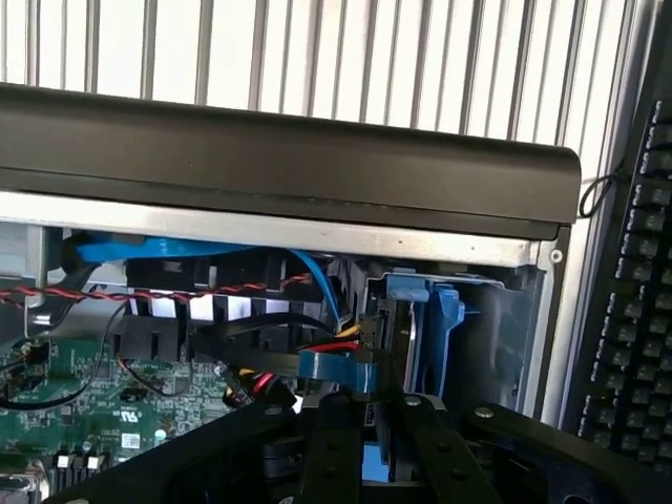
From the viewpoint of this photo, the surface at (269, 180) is 148 mm away.
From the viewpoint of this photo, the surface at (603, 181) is 338 mm away.
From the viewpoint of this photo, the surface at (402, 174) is 151 mm away.
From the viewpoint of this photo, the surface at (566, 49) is 326 mm away.
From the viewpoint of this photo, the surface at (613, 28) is 326 mm away.
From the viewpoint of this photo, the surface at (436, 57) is 321 mm away.
